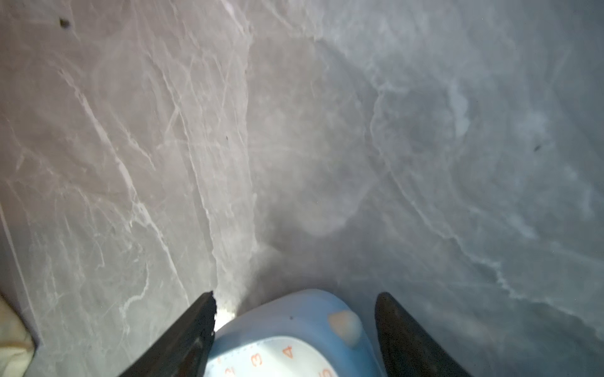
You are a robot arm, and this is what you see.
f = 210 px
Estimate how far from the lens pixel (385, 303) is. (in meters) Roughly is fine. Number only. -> 0.09
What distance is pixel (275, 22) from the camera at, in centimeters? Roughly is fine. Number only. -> 12
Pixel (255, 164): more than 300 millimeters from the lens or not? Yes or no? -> No
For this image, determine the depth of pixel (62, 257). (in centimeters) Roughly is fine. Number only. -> 16
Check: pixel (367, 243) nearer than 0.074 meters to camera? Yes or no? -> No
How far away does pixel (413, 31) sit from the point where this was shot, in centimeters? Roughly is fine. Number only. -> 11
